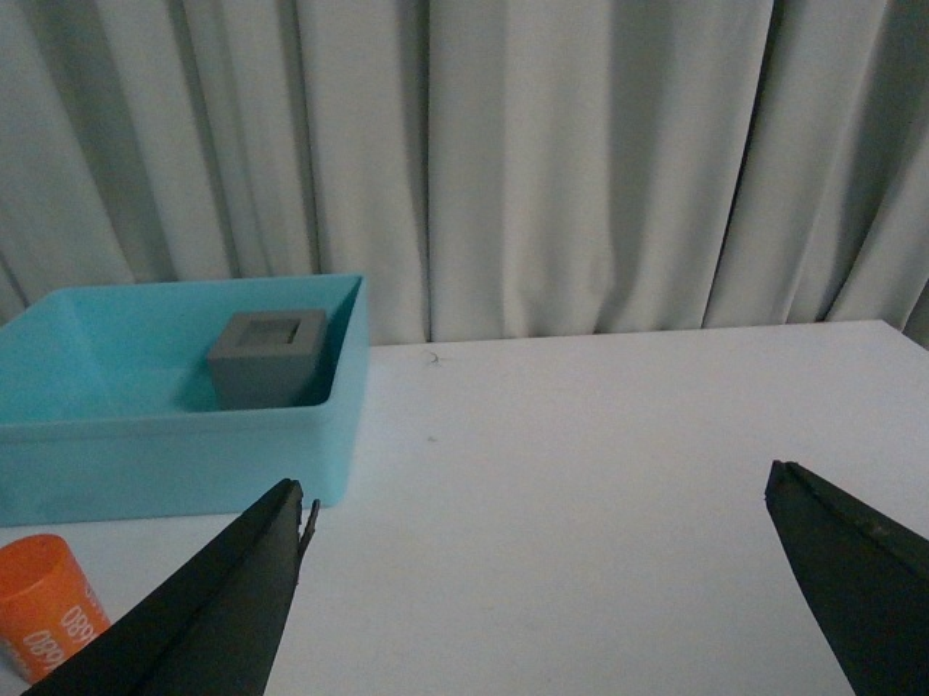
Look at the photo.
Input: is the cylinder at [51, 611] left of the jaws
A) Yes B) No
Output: A)
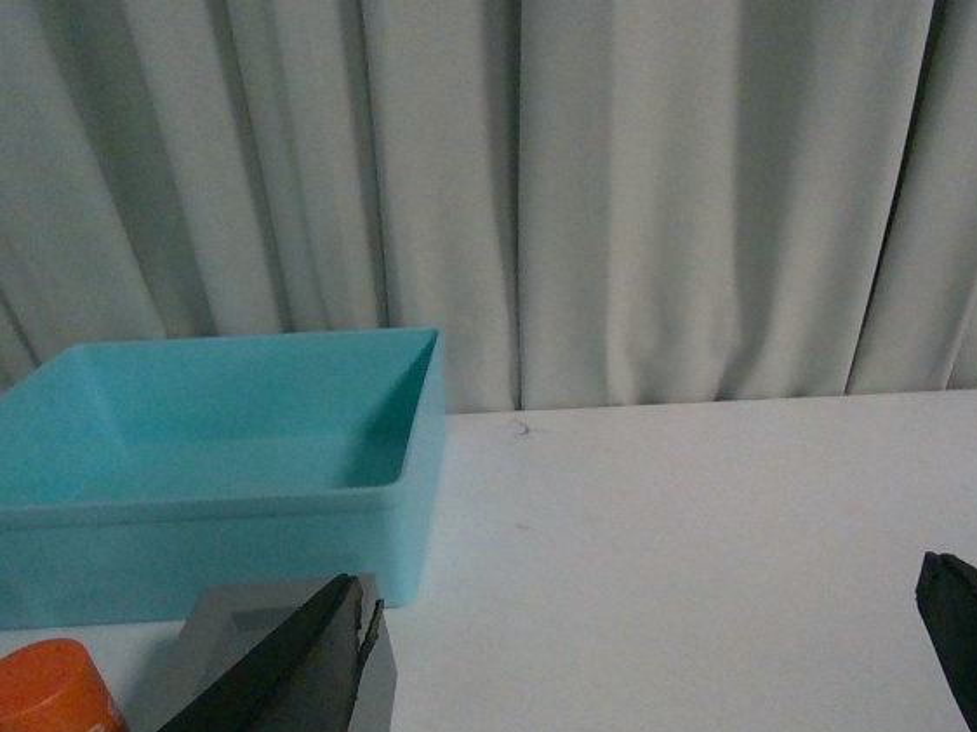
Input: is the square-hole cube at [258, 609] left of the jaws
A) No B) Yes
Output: B)
